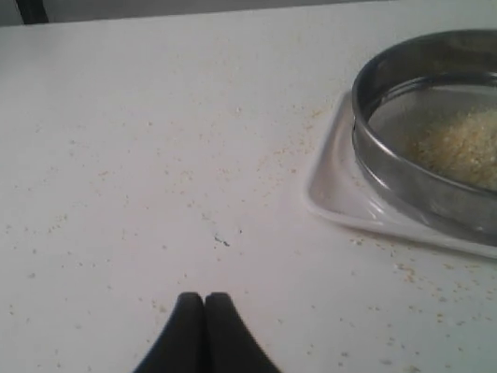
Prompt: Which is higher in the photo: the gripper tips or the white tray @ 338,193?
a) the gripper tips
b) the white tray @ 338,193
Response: b)

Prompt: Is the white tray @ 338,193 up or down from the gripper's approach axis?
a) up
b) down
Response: b)

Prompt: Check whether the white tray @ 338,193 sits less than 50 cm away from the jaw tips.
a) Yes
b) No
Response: a)

